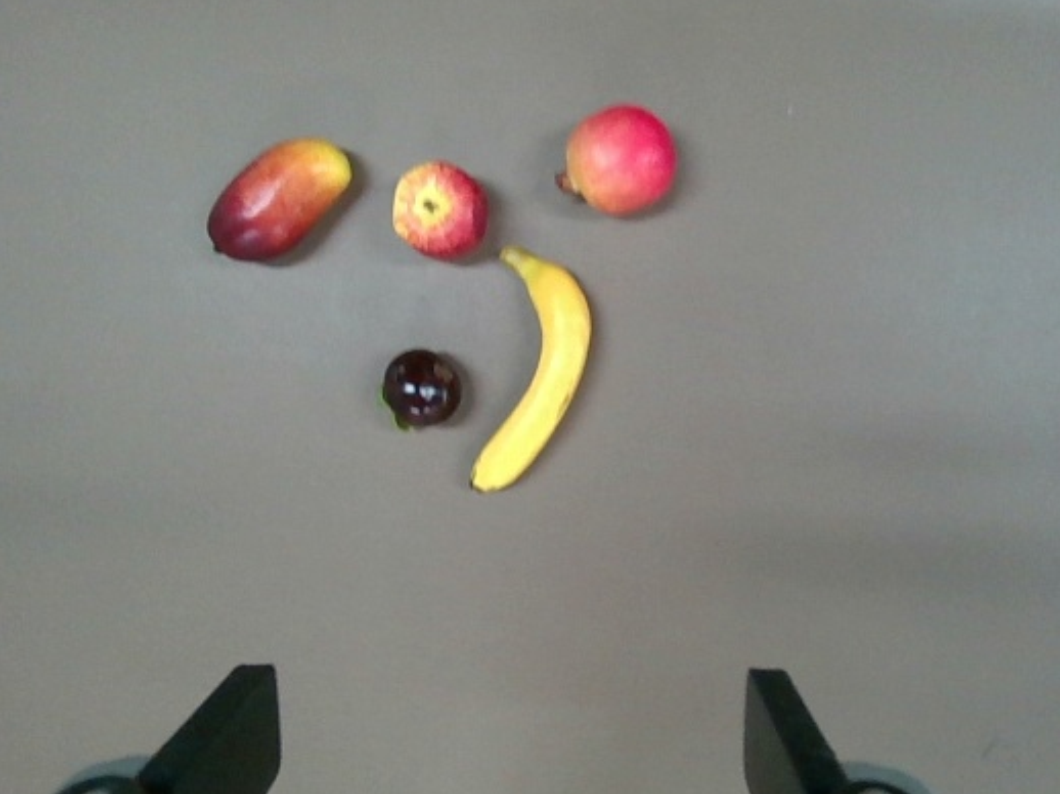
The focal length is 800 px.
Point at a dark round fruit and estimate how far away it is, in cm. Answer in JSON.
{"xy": [420, 381], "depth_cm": 59.2}
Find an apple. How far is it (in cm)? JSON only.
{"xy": [438, 211], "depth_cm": 56.7}
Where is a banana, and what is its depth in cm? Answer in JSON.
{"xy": [528, 426], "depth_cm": 60.2}
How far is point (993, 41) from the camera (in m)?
0.58
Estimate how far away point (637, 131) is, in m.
0.54
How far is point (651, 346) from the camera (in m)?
0.63
